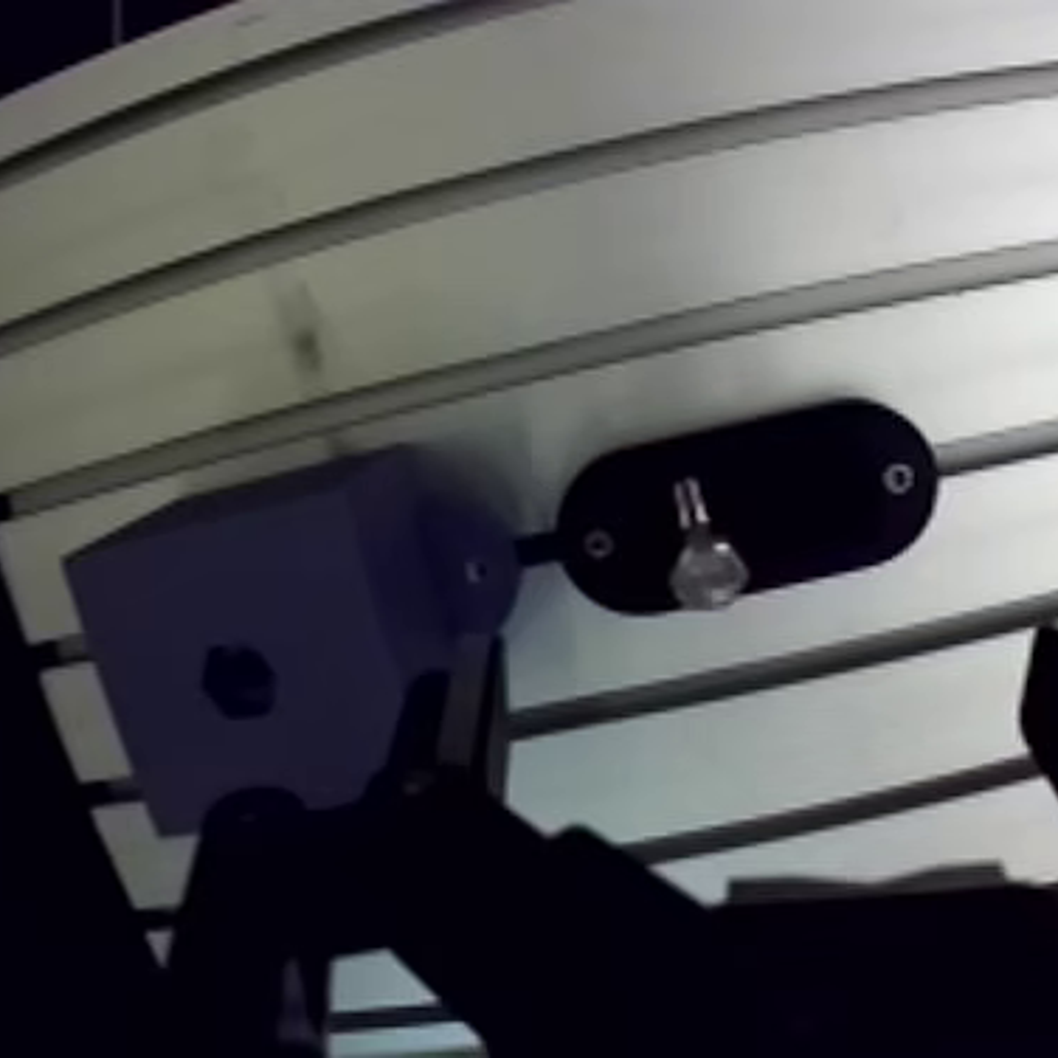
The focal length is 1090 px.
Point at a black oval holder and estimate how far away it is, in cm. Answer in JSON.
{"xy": [814, 476], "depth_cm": 27.8}
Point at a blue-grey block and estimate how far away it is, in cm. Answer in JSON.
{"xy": [291, 592], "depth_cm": 23.2}
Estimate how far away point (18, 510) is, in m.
0.317
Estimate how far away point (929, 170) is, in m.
0.270
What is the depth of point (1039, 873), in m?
0.316
